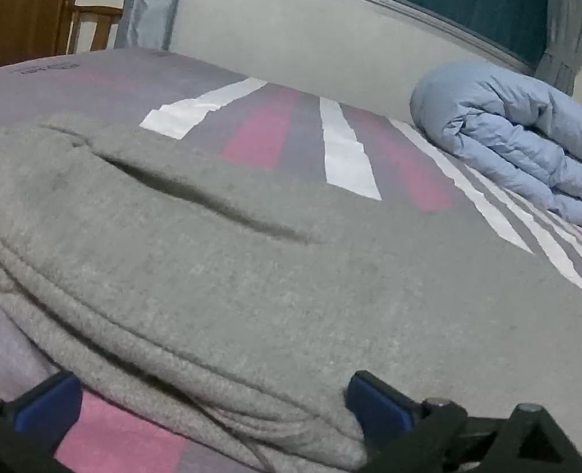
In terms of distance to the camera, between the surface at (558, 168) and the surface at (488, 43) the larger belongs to the surface at (488, 43).
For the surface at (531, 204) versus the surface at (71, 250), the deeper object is the surface at (531, 204).
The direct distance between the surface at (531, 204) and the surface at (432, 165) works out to 30 centimeters.
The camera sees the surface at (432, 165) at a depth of 67 centimeters.
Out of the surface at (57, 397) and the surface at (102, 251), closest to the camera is the surface at (57, 397).
